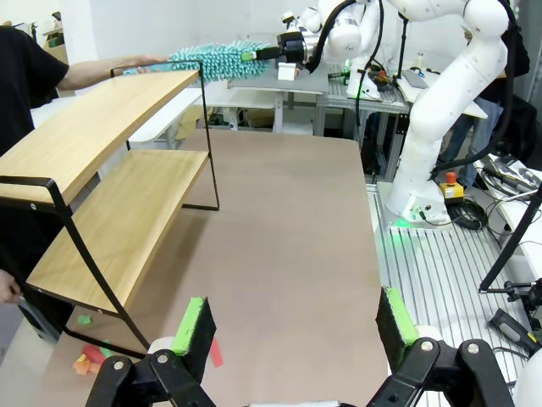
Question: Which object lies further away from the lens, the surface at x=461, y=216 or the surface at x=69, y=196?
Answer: Looks like the surface at x=461, y=216.

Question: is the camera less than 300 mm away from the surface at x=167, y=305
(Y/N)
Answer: N

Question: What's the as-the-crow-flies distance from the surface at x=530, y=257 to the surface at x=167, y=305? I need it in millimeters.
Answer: Approximately 940 mm.

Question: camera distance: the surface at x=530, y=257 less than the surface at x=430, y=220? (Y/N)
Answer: Y

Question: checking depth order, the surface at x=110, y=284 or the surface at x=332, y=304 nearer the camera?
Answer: The surface at x=110, y=284 is closer to the camera.

